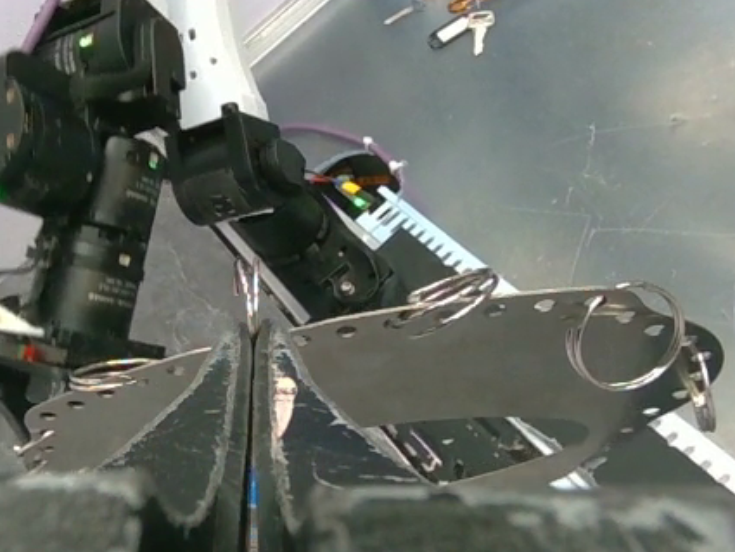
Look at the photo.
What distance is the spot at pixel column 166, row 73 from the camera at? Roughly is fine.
about 0.39 m
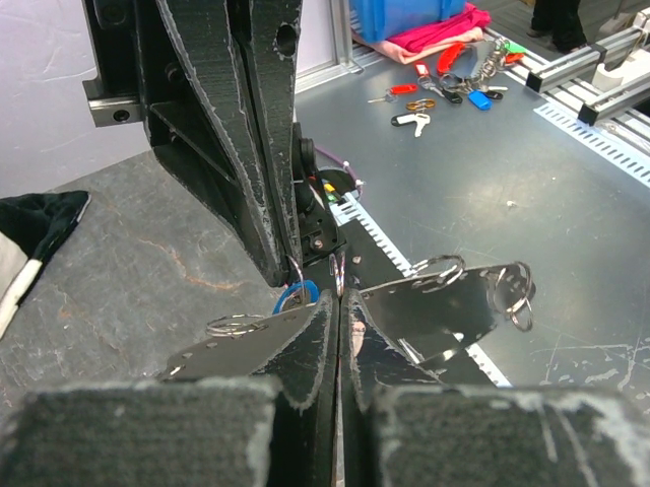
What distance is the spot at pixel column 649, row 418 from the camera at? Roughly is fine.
about 0.39 m
